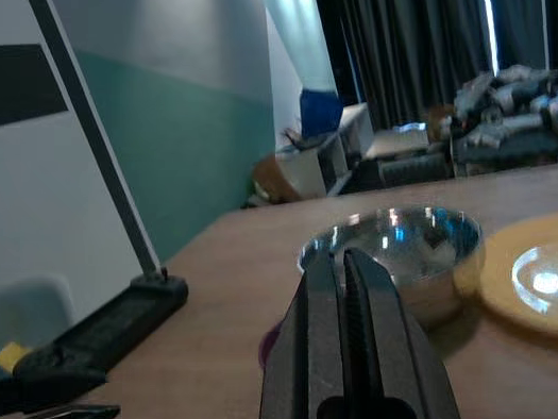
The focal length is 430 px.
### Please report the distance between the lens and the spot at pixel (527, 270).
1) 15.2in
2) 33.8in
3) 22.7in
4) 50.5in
1

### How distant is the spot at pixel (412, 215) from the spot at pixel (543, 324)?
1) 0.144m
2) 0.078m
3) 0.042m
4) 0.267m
1

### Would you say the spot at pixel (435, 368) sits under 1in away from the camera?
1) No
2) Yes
1

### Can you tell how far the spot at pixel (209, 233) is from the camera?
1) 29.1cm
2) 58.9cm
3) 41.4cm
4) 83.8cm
4

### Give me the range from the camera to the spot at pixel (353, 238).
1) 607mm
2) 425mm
2

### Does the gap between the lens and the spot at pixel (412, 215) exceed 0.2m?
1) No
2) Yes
2

